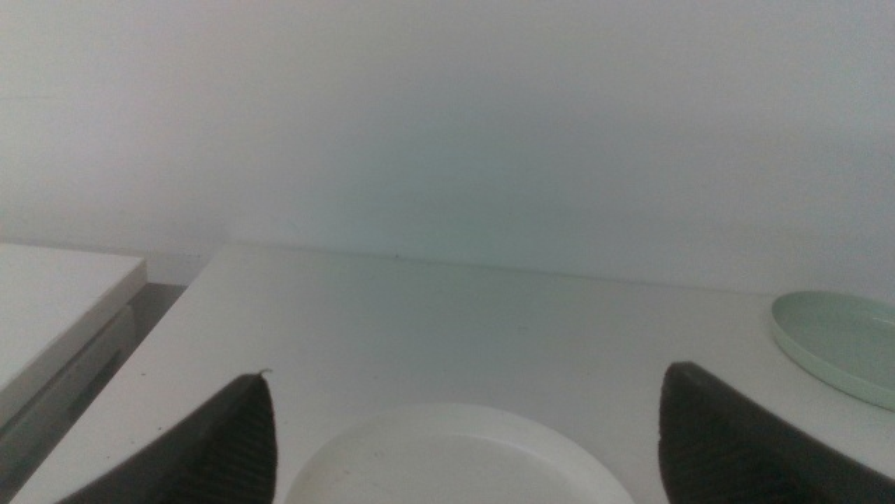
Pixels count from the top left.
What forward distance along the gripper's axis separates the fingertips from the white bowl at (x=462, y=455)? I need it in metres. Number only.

0.224

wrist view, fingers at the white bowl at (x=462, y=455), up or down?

down

